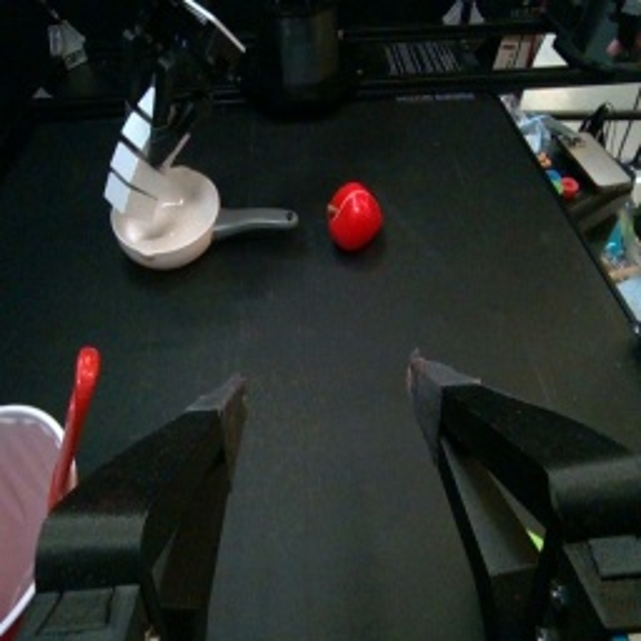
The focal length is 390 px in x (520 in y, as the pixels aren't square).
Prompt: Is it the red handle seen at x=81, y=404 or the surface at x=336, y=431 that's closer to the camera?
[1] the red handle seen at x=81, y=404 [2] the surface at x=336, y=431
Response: 1

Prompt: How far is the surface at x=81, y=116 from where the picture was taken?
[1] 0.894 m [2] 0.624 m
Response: 2

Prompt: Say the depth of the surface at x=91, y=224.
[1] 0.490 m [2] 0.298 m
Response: 1

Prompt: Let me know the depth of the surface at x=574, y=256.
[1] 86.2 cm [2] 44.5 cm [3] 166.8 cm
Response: 2

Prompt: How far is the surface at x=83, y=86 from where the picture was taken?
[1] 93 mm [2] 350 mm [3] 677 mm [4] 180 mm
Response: 3

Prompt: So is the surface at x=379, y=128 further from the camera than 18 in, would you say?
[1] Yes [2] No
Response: 1

